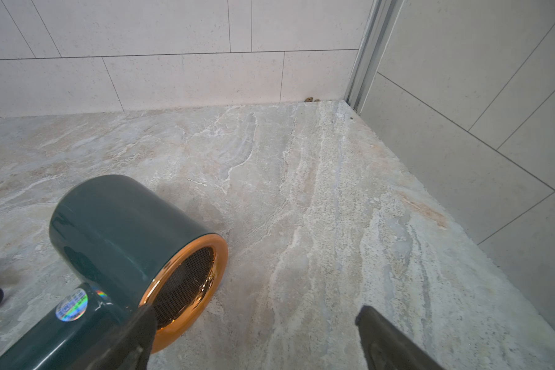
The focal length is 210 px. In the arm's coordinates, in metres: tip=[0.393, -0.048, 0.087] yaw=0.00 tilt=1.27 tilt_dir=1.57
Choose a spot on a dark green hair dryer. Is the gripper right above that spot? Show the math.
Dark green hair dryer: at (147, 259)
Going straight down, the gripper lands at: (255, 354)
Error right in the picture ≈ -0.059 m
Error up in the picture ≈ 0.025 m
Picture right, in the arm's axes = (cos(yaw), sin(yaw)) = (cos(0.00), sin(0.00)) = (1.000, 0.000)
Picture up, in the arm's axes = (-sin(yaw), cos(yaw)) = (0.000, 1.000)
Move = error right × picture right + error up × picture up = -0.059 × (1.000, 0.000) + 0.025 × (0.000, 1.000) = (-0.059, 0.025) m
Target = tip + move = (0.393, -0.048) + (-0.059, 0.025) = (0.334, -0.023) m
Length of the move = √((-0.059)² + 0.025²) = 0.064 m
Lined up (within 0.02 m)? 0.064 ≥ 0.02, so no
